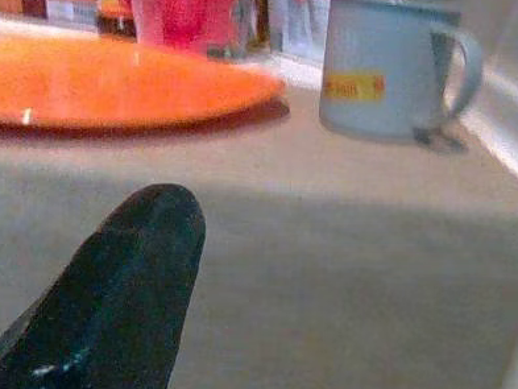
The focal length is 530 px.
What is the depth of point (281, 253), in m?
0.240
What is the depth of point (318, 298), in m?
0.250
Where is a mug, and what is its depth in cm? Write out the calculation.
Pixel: (390, 45)
Endpoints: (325, 61), (481, 75)
Apparent size = sqrt((481 - 325)^2 + (75 - 61)^2) = 157 px
Actual size: about 9.4 cm
Depth = focal length * actual size / apparent size = 530 * 9.4 / 157 = 31.7 cm
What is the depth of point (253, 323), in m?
0.256
